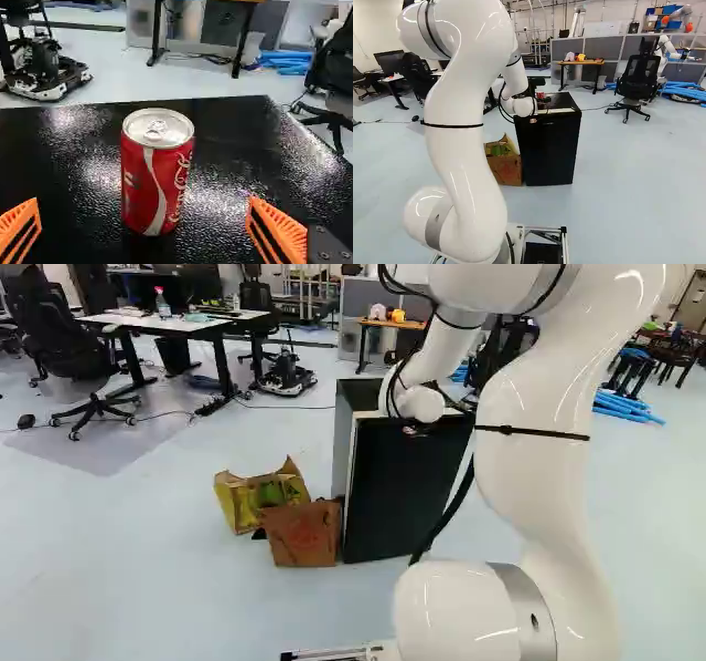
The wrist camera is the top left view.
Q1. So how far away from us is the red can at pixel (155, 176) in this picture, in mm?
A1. Close to 201 mm.

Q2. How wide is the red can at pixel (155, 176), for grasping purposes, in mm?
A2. roughly 53 mm

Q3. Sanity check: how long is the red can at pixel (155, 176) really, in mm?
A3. Maybe 115 mm.

